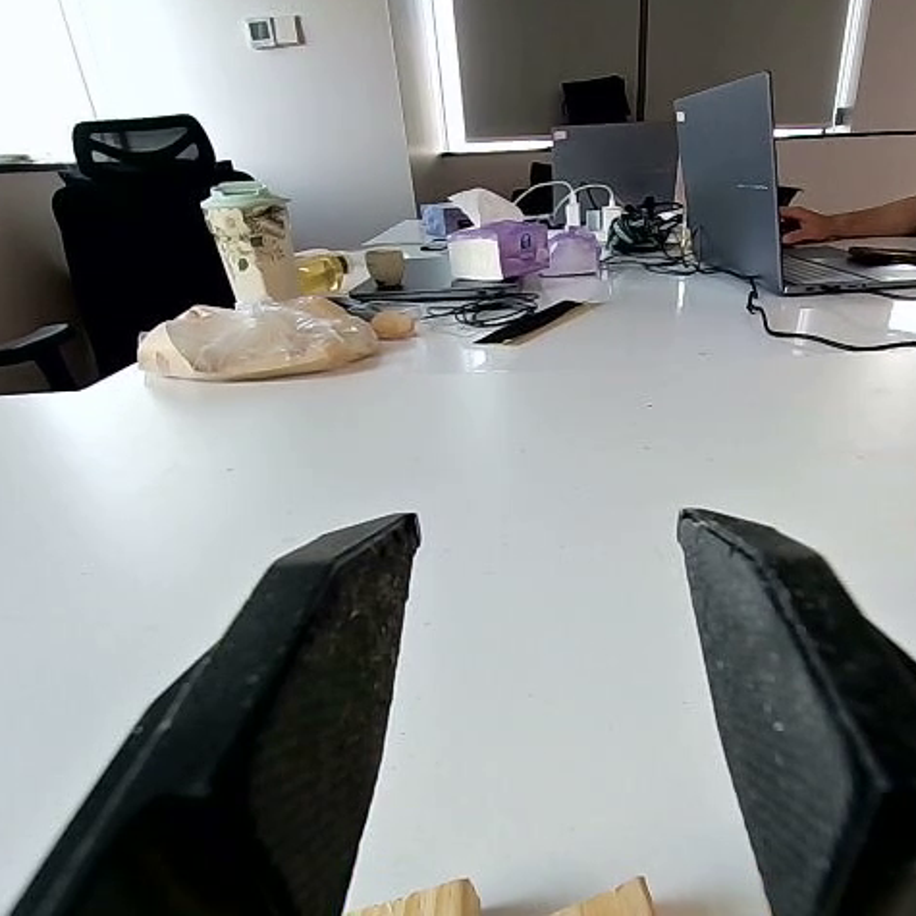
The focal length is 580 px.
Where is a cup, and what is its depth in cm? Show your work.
Position in the image: (253, 224)
Endpoints: (216, 247), (292, 236)
Size in the image = √((292 − 216)² + (247 − 236)²) = 77 px
Physical size ≈ 8.4 cm
Distance from the camera = focal length × physical size / size in the image = 580 × 8.4 / 77 = 63.3 cm
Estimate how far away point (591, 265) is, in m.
0.984
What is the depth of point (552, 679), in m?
0.222
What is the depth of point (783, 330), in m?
0.625
